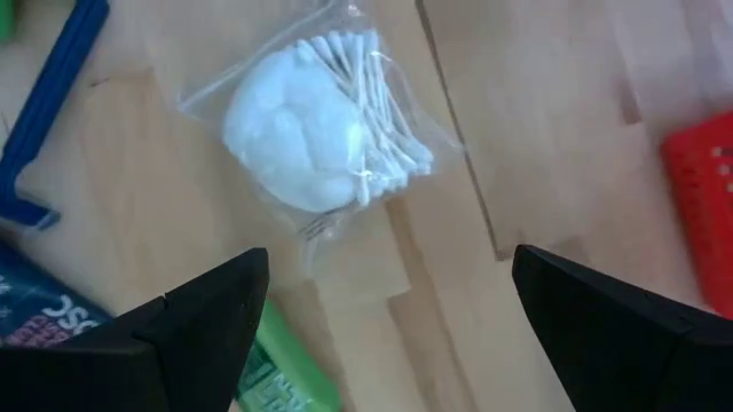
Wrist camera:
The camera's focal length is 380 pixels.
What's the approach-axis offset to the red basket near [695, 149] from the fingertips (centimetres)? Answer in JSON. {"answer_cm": 6}
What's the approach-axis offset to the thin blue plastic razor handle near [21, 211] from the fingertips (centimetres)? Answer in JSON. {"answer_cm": 6}
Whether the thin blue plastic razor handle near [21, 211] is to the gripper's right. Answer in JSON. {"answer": false}
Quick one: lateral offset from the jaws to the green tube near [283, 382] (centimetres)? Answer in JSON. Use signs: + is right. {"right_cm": -4}
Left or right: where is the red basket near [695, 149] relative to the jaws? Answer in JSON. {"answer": "right"}
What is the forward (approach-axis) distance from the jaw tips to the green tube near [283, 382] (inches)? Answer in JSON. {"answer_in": 1}
